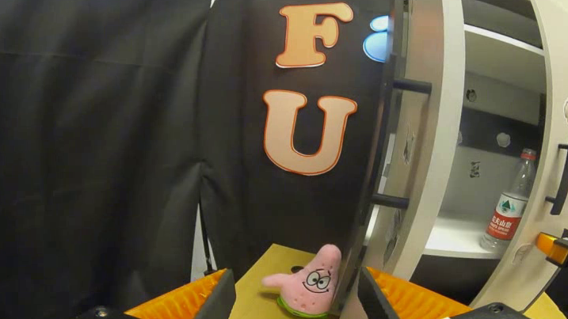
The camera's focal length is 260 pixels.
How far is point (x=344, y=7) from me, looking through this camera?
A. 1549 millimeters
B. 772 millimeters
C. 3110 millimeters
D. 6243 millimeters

B

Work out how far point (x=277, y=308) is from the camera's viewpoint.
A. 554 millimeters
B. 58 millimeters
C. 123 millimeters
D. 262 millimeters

A

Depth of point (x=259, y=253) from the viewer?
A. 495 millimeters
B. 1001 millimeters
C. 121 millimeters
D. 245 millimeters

B

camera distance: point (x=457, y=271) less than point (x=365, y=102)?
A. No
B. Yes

B

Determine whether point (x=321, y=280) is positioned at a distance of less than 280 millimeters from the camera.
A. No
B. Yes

A

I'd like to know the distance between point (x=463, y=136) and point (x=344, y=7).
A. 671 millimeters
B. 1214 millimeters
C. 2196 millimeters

A

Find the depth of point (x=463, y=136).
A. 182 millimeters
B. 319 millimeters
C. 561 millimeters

C

